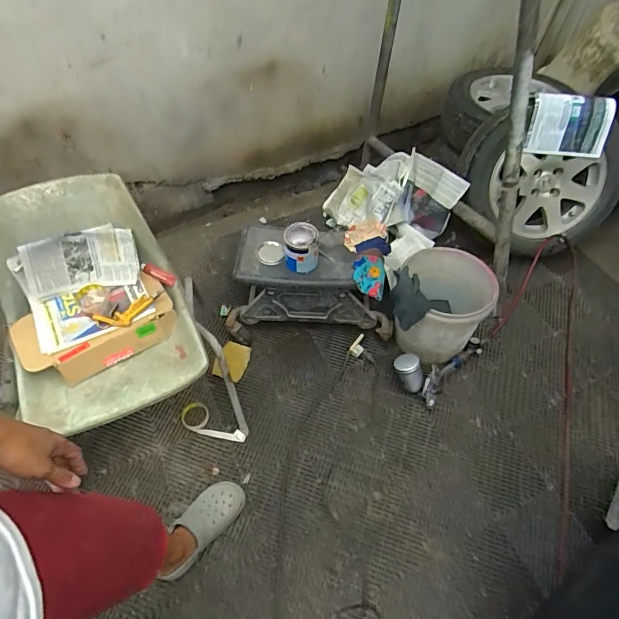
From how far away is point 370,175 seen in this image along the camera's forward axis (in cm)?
177.5

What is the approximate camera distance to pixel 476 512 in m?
1.22

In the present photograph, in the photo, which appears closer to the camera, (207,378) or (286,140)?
(207,378)

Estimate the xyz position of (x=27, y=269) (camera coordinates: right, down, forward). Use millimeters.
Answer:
(-707, -99, 1099)

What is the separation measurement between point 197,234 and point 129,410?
0.98 metres

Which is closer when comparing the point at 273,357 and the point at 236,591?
the point at 236,591

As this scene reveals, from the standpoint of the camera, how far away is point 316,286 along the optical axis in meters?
1.33

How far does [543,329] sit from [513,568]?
767 millimetres

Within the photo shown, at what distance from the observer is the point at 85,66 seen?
1.47 metres

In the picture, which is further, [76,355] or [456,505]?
[456,505]

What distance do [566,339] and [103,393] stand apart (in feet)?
4.74

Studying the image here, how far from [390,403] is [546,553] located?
56.1 centimetres

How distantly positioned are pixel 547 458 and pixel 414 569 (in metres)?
0.52

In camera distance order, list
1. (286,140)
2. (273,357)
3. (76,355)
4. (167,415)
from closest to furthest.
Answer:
(76,355), (167,415), (273,357), (286,140)

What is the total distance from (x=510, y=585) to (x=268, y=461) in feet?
2.32

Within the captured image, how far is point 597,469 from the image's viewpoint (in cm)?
126.4

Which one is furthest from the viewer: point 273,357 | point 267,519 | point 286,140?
point 286,140

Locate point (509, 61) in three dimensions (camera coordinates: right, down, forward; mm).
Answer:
(992, -1230, 2176)

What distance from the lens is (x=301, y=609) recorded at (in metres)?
1.09

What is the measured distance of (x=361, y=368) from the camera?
149.6 cm

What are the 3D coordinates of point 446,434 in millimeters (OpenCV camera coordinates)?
(424, 385, 1352)

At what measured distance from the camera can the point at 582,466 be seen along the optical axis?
127.5cm

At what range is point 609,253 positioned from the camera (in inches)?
71.77
